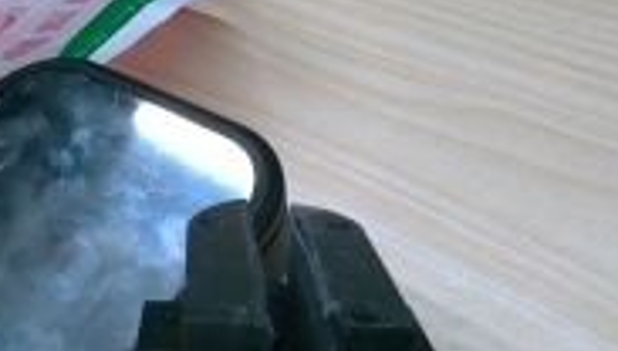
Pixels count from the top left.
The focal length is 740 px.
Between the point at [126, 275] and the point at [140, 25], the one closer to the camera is the point at [126, 275].
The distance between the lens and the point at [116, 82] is 14.6 cm.
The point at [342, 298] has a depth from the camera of 8.1 cm.
